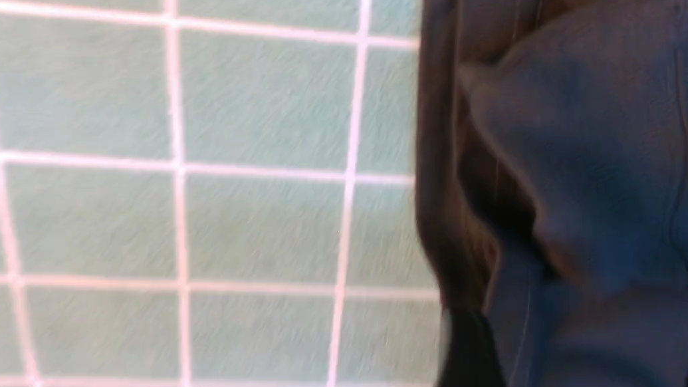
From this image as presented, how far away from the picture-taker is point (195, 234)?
0.178 meters

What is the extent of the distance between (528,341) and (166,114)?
125mm

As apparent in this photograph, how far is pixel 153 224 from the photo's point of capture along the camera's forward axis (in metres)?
0.175

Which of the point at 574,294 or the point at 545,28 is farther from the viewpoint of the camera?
the point at 574,294

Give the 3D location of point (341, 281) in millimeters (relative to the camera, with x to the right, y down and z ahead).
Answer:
(-1, 28, 187)

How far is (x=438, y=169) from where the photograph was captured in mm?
171

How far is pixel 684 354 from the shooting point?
0.191 m

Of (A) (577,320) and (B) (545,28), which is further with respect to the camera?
(A) (577,320)

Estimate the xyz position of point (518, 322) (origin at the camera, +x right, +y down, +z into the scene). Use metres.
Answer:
(0.052, 0.039, 0.178)

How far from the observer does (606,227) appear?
0.168 m

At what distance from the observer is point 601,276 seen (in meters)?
0.176

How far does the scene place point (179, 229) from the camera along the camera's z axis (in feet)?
0.580

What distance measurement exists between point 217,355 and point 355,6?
11.7cm

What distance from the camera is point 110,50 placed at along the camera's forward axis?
15.5 cm

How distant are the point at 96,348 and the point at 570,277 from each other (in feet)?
0.485

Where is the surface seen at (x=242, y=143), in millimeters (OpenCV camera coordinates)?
(-28, -14, 167)

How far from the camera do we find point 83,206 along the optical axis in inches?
6.78

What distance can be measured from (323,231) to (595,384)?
0.102m

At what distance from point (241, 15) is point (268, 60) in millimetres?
13

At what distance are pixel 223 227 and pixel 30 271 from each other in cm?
5.8
